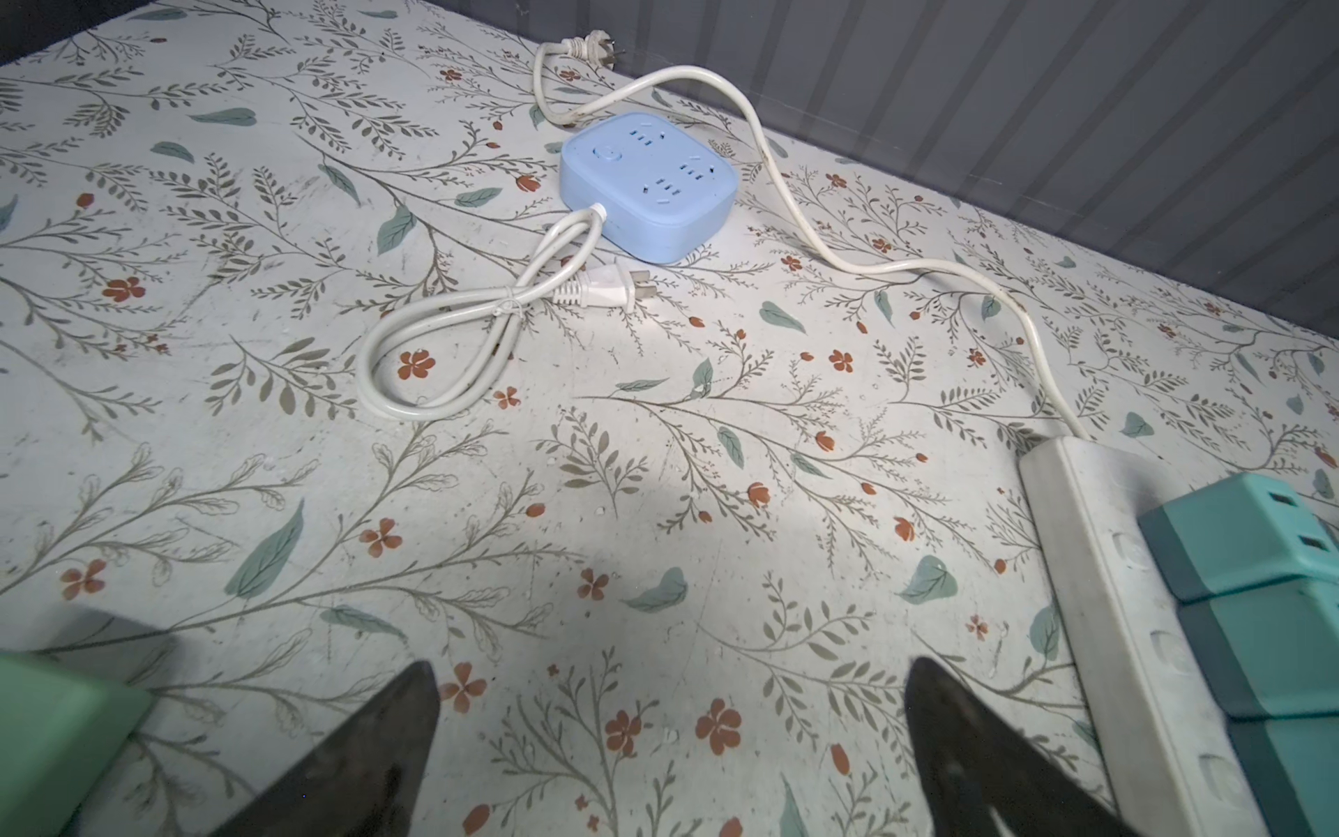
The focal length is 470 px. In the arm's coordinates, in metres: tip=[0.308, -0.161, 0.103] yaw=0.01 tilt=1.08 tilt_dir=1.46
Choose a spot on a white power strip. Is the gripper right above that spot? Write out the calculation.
White power strip: at (1178, 782)
Where the gripper would land: (608, 724)
Gap right in the image ≈ 0.215 m
Gap up in the image ≈ -0.017 m
Image right, in the arm's axes = (cos(yaw), sin(yaw)) = (cos(0.01), sin(0.01)) = (1.000, 0.010)
Image up, in the arm's axes = (-sin(yaw), cos(yaw)) = (-0.010, 1.000)
Move = gap right × image right + gap up × image up = 0.215 × (1.000, 0.010) + (-0.017) × (-0.010, 1.000) = (0.215, -0.015) m
New position = tip + move = (0.308, -0.161) + (0.215, -0.015) = (0.523, -0.176) m
Length of the move = √(0.215² + (-0.015)²) = 0.216 m
Lined up (within 0.02 m)? 0.216 ≥ 0.02, so no
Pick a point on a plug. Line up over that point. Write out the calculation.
Plug: at (611, 286)
Where the gripper would land: (608, 724)
Gap right in the image ≈ -0.014 m
Gap up in the image ≈ 0.189 m
Image right, in the arm's axes = (cos(yaw), sin(yaw)) = (cos(0.01), sin(0.01)) = (1.000, 0.010)
Image up, in the arm's axes = (-sin(yaw), cos(yaw)) = (-0.010, 1.000)
Move = gap right × image right + gap up × image up = -0.014 × (1.000, 0.010) + 0.189 × (-0.010, 1.000) = (-0.016, 0.189) m
New position = tip + move = (0.308, -0.161) + (-0.016, 0.189) = (0.292, 0.028) m
Length of the move = √((-0.016)² + 0.189²) = 0.190 m
Lined up before the move (within 0.02 m)? 0.190 ≥ 0.02, so no
